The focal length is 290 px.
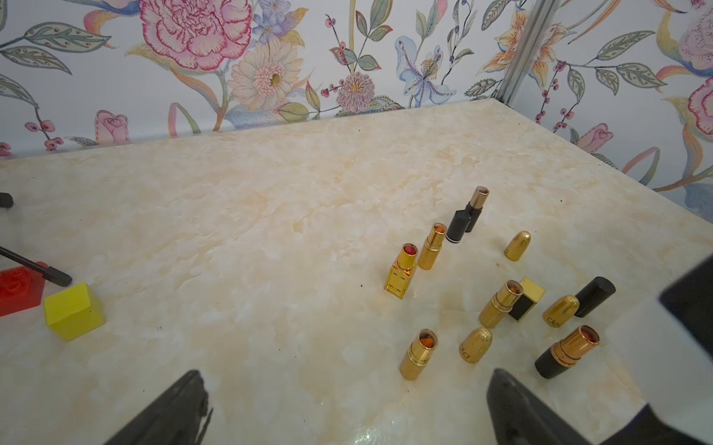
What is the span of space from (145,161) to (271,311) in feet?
1.054

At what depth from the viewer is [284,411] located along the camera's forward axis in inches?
9.27

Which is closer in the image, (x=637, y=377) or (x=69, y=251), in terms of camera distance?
(x=637, y=377)

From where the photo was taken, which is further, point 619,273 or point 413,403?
point 619,273

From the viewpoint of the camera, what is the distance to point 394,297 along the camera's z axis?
1.071 ft

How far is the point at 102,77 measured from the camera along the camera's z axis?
0.425m

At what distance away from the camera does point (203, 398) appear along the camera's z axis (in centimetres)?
9.5

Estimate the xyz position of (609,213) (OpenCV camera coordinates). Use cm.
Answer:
(41.7, -1.4, 49.2)

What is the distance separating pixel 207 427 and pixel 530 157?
0.655m

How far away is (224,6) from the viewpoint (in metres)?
0.442

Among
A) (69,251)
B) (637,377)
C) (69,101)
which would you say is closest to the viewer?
(637,377)

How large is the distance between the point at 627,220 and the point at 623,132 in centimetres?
27.6

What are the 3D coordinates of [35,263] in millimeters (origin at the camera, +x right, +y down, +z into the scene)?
(-303, 36, 263)

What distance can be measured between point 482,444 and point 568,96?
0.782m

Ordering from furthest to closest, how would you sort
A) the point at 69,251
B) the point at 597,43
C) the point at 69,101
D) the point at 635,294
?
the point at 597,43
the point at 69,101
the point at 635,294
the point at 69,251

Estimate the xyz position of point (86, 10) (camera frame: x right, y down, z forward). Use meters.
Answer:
(-0.363, -0.267, 0.376)

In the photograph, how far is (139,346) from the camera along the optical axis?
0.253 metres

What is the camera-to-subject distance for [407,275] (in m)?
0.302

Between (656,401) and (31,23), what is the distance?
2.103 feet

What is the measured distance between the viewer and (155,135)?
1.659 feet

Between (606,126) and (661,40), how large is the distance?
0.158 m

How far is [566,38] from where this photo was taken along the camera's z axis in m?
0.699
